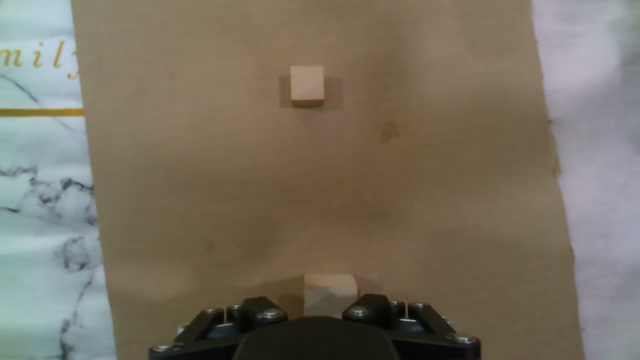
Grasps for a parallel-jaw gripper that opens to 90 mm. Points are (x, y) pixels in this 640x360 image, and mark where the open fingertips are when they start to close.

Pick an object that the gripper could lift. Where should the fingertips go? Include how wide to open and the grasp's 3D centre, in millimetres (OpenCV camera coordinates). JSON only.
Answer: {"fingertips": [[273, 88], [339, 88]], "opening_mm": 41, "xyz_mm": [-10, -54, 280]}

